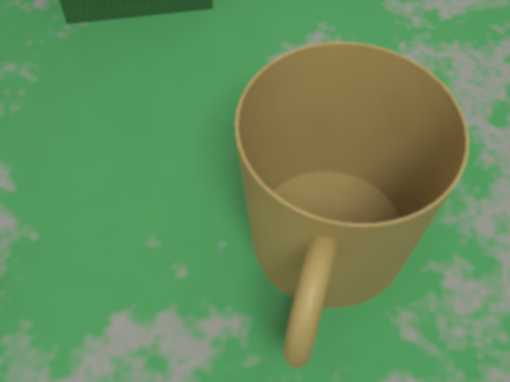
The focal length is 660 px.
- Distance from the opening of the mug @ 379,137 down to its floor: 8.0 centimetres
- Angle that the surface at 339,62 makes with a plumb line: 5°
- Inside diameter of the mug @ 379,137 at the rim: 8.4 centimetres
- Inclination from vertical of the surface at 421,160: 5°
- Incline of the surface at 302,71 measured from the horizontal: 85°
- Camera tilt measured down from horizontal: 57°
